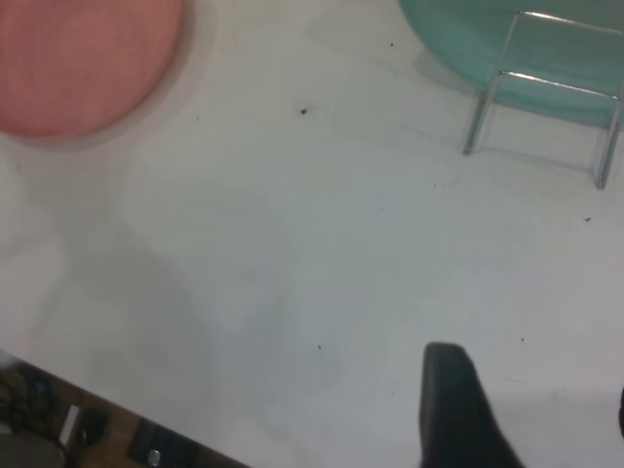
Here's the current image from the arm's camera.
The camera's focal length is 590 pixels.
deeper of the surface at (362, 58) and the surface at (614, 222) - The surface at (362, 58).
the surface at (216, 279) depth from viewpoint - 0.43 metres.
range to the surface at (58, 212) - 0.47 metres.
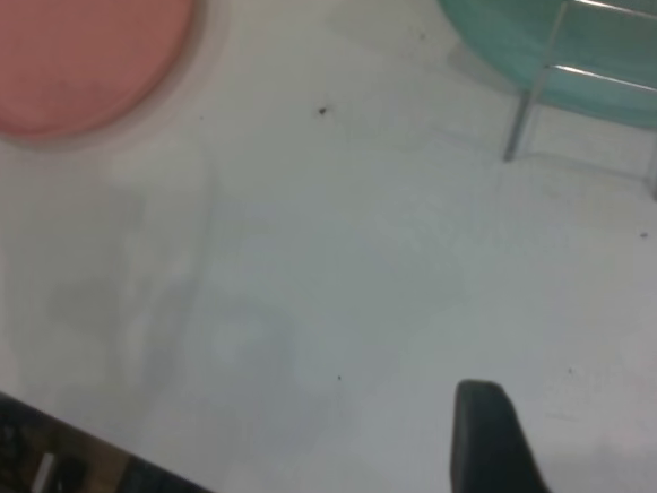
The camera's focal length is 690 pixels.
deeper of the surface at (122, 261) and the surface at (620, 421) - The surface at (122, 261).
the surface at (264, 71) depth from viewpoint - 0.48 metres.
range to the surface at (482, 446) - 0.10 metres.
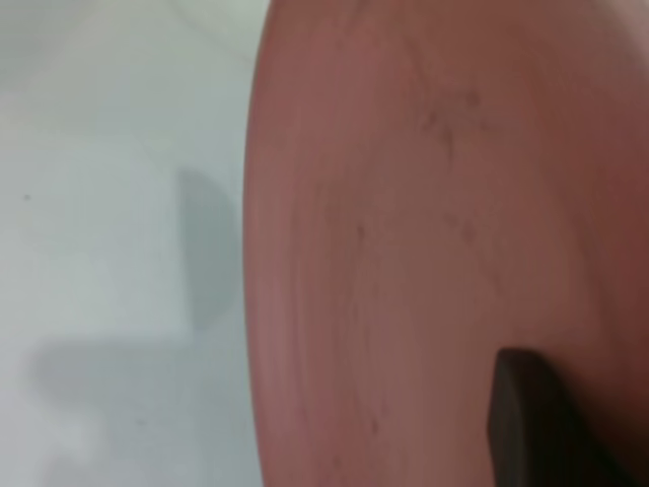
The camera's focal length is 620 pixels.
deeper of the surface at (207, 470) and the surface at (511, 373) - The surface at (207, 470).
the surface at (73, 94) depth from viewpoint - 0.33 metres.
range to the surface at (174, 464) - 0.33 metres.
